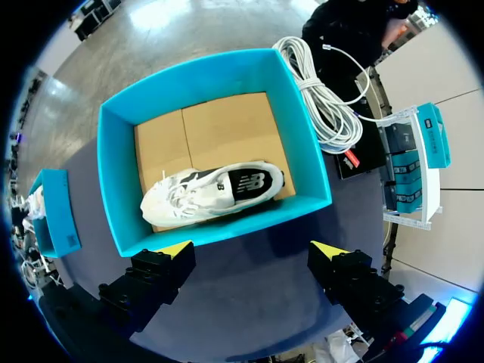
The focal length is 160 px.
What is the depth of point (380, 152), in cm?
38.2
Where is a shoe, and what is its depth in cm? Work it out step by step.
Location: (193, 196)
Edges: (209, 170), (215, 217)
Span in pixels = √((215 − 209)² + (217 − 170)²) = 47 px
True span ≈ 7.7 cm
Distance from the camera = focal length × true span ÷ span in pixels = 160 × 7.7 ÷ 47 = 26.2 cm
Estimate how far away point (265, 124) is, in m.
0.352
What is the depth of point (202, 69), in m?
0.227
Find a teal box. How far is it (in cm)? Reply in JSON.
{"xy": [224, 75], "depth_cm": 26.0}
